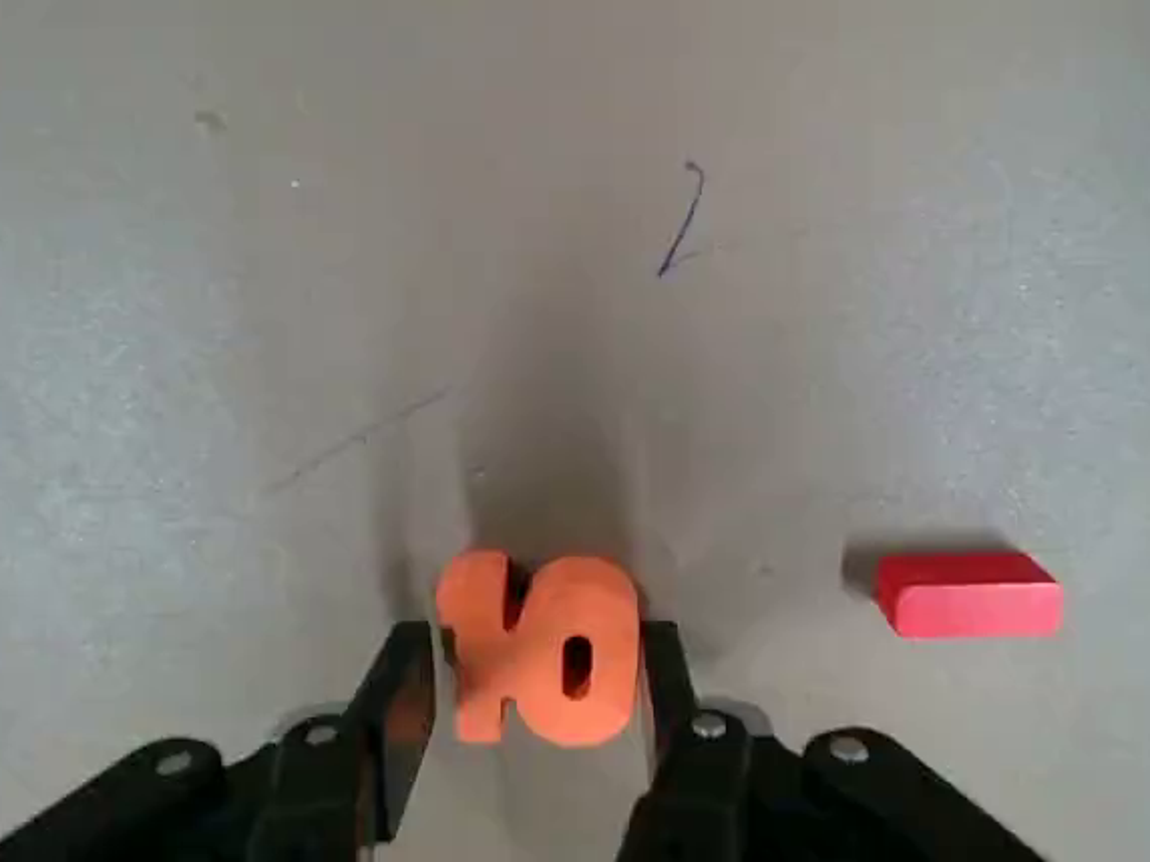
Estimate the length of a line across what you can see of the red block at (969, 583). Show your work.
Actual span ≈ 1.6 cm
Opposite edges: (969, 553), (969, 635)
Apparent span = 635 − 553 = 82 px
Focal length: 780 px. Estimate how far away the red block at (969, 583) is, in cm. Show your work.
Depth = focal length × actual span / apparent span = 780 × 1.6 / 82 = 15.2 cm
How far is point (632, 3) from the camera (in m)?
0.132
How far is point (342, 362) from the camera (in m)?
0.149
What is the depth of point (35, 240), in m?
0.143
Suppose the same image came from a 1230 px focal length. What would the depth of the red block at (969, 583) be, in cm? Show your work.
Depth = focal length × actual span / apparent span = 1230 × 1.6 / 82 = 24.0 cm
